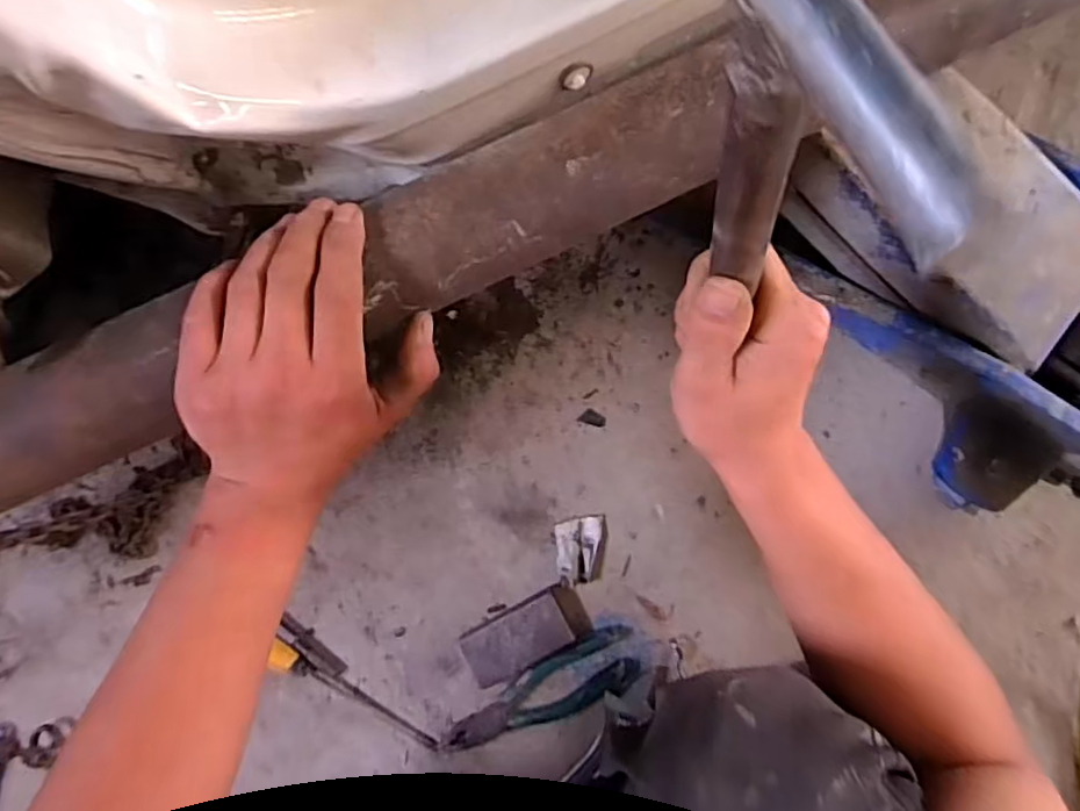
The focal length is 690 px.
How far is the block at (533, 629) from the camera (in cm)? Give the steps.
Opposite edges: (469, 667), (580, 598)
Real size parallel to the image plane ≈ 12.9 cm
Apparent size = √((580 − 469)² + (667 − 598)²) = 131 px
Distance from the camera = focal length × real size ÷ apparent size = 690 × 12.9 ÷ 131 = 67.9 cm
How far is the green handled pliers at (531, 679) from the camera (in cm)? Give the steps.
Opposite edges: (443, 740), (639, 658)
Real size parallel to the image plane ≈ 21.1 cm
Apparent size = √((639 − 443)² + (740 − 658)²) = 212 px
Distance from the camera = focal length × real size ÷ apparent size = 690 × 21.1 ÷ 212 = 68.7 cm
